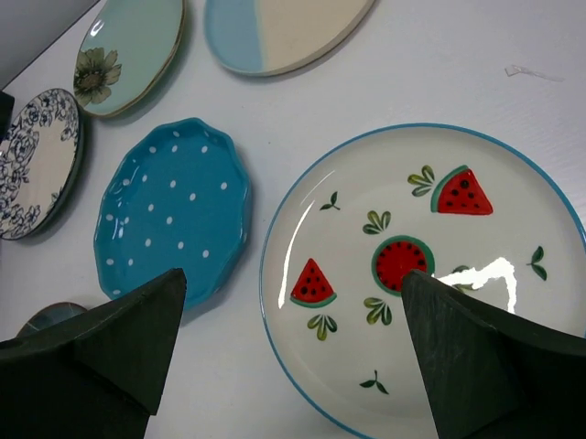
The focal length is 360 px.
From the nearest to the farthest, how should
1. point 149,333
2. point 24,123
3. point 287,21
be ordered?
1. point 149,333
2. point 287,21
3. point 24,123

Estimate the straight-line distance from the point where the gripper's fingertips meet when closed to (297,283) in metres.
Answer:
0.126

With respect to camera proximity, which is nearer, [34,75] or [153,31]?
[153,31]

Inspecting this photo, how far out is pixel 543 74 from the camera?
0.760ft

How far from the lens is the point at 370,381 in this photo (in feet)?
0.770

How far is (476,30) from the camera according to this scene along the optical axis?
0.852 ft

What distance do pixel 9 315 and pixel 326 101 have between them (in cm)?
48.6

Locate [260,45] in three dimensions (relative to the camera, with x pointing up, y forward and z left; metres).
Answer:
(0.176, 0.352, 0.038)

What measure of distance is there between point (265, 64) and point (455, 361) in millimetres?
319

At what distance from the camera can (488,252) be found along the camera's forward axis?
219 millimetres

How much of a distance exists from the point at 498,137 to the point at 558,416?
0.704 feet

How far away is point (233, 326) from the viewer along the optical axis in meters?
0.300

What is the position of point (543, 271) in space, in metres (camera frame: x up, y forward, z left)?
(-0.027, 0.203, -0.139)

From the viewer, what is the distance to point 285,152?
317 mm

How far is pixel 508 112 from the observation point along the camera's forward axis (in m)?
0.236

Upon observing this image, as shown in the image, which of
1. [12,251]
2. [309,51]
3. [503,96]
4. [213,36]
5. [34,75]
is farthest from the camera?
[34,75]

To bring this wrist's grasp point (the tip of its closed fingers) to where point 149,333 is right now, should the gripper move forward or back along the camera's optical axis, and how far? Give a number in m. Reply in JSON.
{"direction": "back", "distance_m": 0.037}

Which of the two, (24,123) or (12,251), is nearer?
(12,251)

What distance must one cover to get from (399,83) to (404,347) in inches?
7.69

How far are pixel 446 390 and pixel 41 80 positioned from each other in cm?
71.7

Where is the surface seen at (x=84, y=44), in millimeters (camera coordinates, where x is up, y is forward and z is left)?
(247, 490, 296)

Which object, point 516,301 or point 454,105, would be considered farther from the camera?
point 454,105

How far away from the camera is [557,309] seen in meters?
0.194

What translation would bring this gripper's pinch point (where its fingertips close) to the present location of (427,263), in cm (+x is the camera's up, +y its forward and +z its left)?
(-0.5, 8.6, -8.6)

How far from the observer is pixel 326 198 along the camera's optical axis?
277mm

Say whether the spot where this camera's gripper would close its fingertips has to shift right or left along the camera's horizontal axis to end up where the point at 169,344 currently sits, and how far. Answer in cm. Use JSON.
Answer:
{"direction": "left", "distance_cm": 4.4}

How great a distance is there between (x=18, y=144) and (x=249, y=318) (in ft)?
1.610
